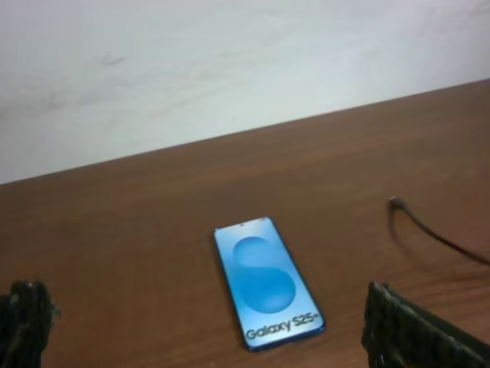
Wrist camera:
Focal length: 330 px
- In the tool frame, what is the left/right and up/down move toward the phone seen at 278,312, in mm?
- right 61 millimeters, down 175 millimeters
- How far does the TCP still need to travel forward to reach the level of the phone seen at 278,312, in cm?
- 15.8 centimeters
